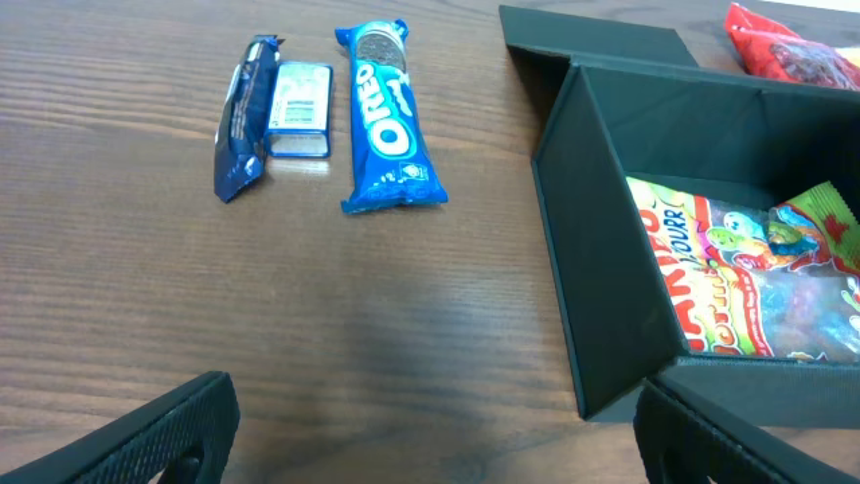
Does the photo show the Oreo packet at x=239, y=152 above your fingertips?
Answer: Yes
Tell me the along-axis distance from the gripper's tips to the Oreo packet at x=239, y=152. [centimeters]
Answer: Around 17.1 cm
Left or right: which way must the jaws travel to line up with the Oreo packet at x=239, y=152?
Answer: Left
